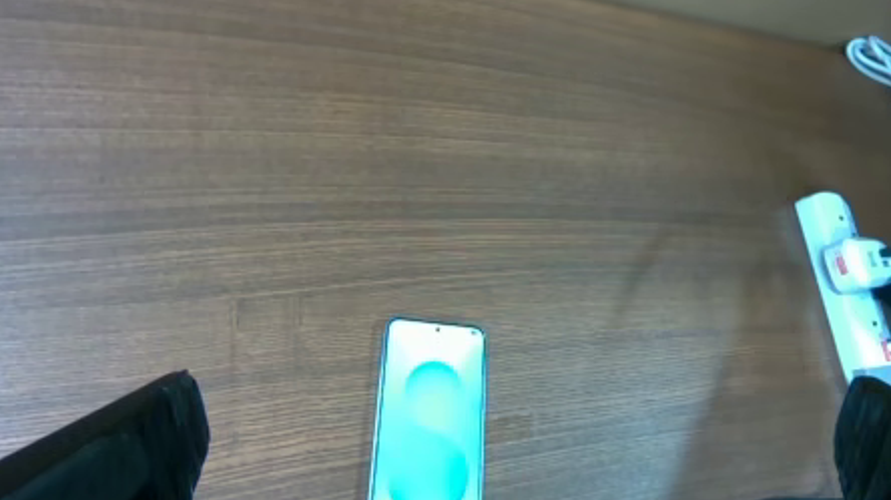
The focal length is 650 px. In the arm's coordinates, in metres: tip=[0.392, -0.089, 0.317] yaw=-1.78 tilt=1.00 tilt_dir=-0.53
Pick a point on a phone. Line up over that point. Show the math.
Phone: at (430, 426)
Where the gripper would land: (259, 477)
Offset right in the picture ≈ 0.095 m
Offset up in the picture ≈ 0.033 m
Picture right, in the arm's axes = (cos(yaw), sin(yaw)) = (cos(-1.78), sin(-1.78)) = (-0.208, -0.978)
Picture up, in the arm's axes = (-sin(yaw), cos(yaw)) = (0.978, -0.208)
Move = offset right × picture right + offset up × picture up = 0.095 × (-0.208, -0.978) + 0.033 × (0.978, -0.208) = (0.013, -0.100) m
New position = tip + move = (0.392, -0.089) + (0.013, -0.100) = (0.405, -0.189) m
Length of the move = √(0.013² + (-0.100)²) = 0.101 m
Lined up to begin with (within 0.02 m)? 0.101 ≥ 0.02, so no
